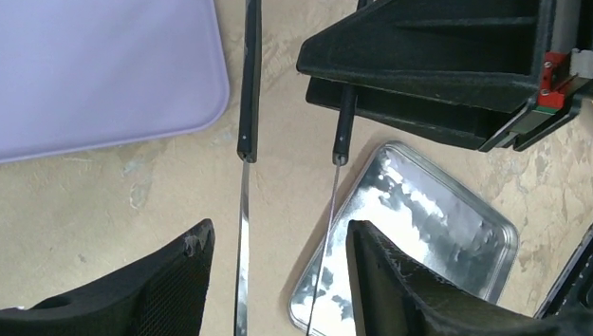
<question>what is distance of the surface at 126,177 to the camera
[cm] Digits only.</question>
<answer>32.4</answer>
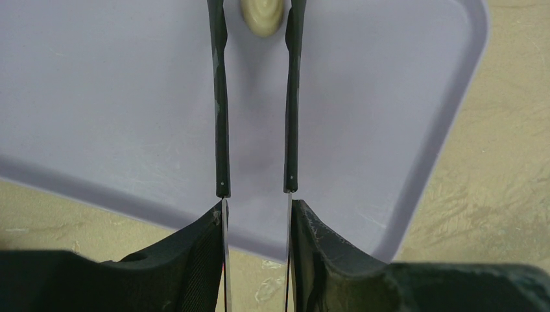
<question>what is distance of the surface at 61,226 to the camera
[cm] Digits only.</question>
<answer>18.0</answer>
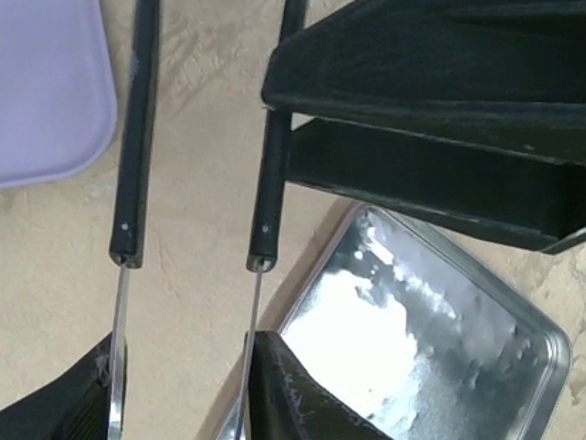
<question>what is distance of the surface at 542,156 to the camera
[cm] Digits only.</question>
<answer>12.3</answer>
